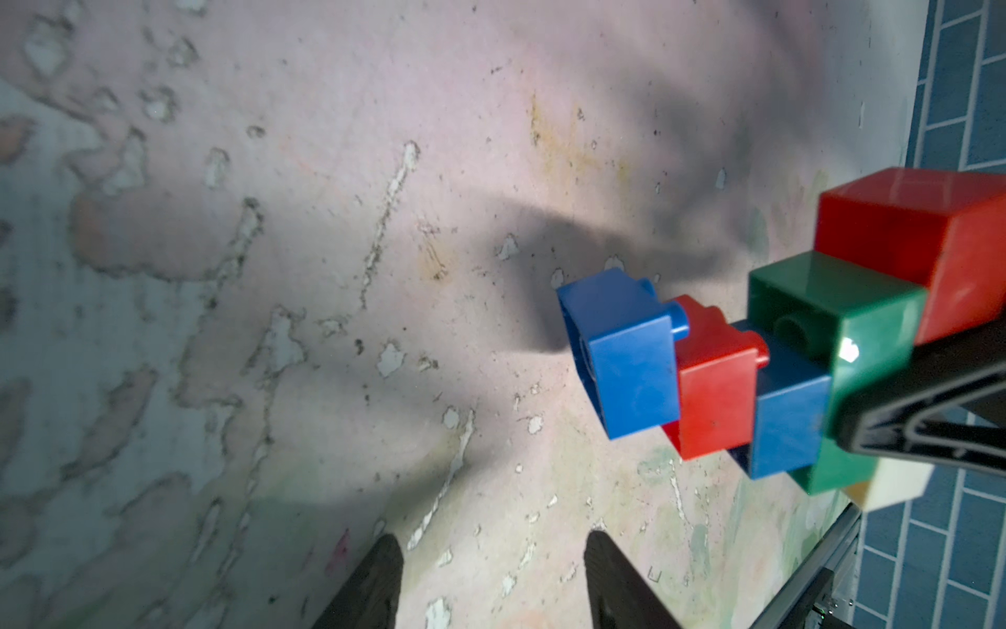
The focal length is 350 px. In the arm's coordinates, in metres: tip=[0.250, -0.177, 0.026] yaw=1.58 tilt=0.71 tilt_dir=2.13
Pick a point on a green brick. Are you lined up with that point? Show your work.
Green brick: at (833, 321)
Where the gripper would land if lowered straight down: (461, 508)
Gap right in the image: about 0.076 m
Gap up in the image: about 0.053 m
Image right, in the arm's axes = (cos(yaw), sin(yaw)) = (cos(1.58), sin(1.58)) = (-0.009, 1.000)
Image up, in the arm's axes = (-sin(yaw), cos(yaw)) = (-1.000, -0.009)
Move = gap right * image right + gap up * image up = 0.076 * (-0.009, 1.000) + 0.053 * (-1.000, -0.009) = (-0.054, 0.076) m
New position = tip + move = (0.250, -0.177) + (-0.054, 0.076) = (0.196, -0.101) m
Distance to move = sqrt((-0.054)^2 + 0.076^2) = 0.093 m
Lined up (within 0.02 m)? 0.093 >= 0.02, so no
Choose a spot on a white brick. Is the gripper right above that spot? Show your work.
White brick: at (892, 483)
Where the gripper would land if lowered straight down: (461, 508)
Gap right in the image: about 0.123 m
Gap up in the image: about 0.001 m
Image right, in the arm's axes = (cos(yaw), sin(yaw)) = (cos(1.58), sin(1.58)) = (-0.009, 1.000)
Image up, in the arm's axes = (-sin(yaw), cos(yaw)) = (-1.000, -0.009)
Move = gap right * image right + gap up * image up = 0.123 * (-0.009, 1.000) + 0.001 * (-1.000, -0.009) = (-0.002, 0.123) m
New position = tip + move = (0.250, -0.177) + (-0.002, 0.123) = (0.248, -0.054) m
Distance to move = sqrt((-0.002)^2 + 0.123^2) = 0.123 m
Lined up (within 0.02 m)? 0.123 >= 0.02, so no
